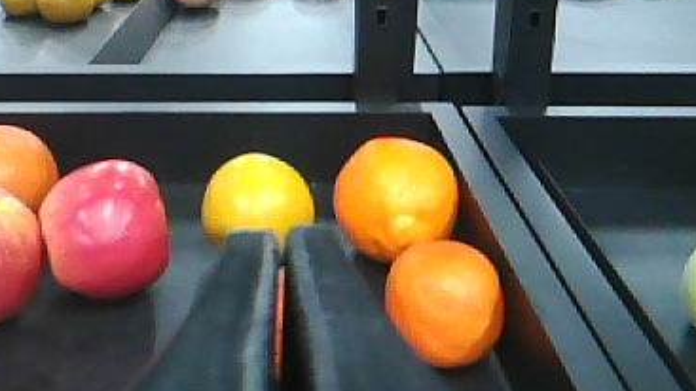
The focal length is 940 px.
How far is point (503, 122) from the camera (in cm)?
81.2
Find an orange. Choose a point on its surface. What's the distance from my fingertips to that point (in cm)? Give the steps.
Where the fingertips would meet: at (285, 296), depth ≈ 12.0 cm
Orange: at (444, 302), depth ≈ 55.7 cm
Ahead = object depth − fingertip depth = 55.7 − 12.0 = 43.7 cm
Right of the fingertips ≈ 9.4 cm
Down from the fingertips ≈ 11.3 cm
Distance = √(ahead² + right² + down²) = √(43.7² + 9.4² + 11.3²) = 46.1 cm
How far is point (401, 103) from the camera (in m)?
0.85
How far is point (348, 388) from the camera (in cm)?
8.0
